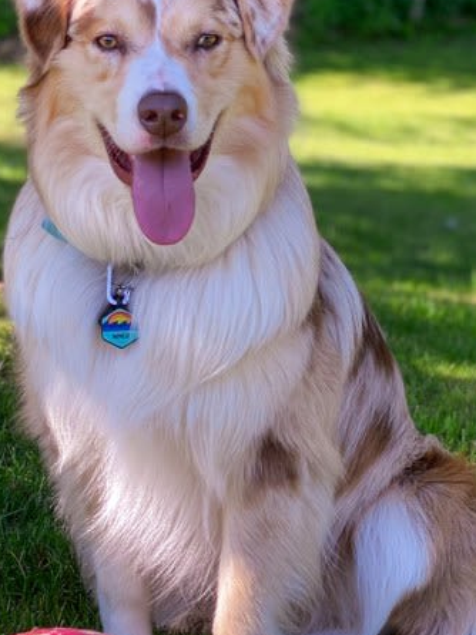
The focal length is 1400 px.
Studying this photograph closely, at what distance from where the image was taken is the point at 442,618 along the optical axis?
3.61m

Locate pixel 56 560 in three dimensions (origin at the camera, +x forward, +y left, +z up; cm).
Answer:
(388, 50, -67)

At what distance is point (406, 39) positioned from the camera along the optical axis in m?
25.4

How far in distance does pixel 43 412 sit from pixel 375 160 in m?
12.5

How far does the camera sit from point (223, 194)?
10.7 ft

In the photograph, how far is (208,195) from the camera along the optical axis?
10.7 feet

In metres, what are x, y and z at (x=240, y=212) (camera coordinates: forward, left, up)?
(3.29, 0.00, 0.25)

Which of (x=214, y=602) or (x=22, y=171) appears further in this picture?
(x=22, y=171)

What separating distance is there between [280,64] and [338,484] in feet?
3.54

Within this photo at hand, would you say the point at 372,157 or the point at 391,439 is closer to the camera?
the point at 391,439

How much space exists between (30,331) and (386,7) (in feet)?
74.9

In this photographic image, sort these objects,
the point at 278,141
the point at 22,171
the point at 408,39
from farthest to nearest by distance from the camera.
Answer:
the point at 408,39, the point at 22,171, the point at 278,141

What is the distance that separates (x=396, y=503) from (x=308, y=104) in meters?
16.5

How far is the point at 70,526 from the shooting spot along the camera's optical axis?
3.59 metres

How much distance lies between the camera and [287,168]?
11.3ft

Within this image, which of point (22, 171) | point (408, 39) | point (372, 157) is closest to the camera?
point (22, 171)

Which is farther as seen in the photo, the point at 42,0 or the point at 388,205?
the point at 388,205

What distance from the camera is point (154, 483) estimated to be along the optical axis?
3332mm

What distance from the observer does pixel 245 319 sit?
127 inches

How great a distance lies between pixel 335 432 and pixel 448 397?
2242mm

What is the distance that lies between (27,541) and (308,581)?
2.91 ft

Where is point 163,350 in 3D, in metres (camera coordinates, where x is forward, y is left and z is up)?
(3.23, 0.17, -0.08)

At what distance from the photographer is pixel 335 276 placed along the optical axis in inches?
144
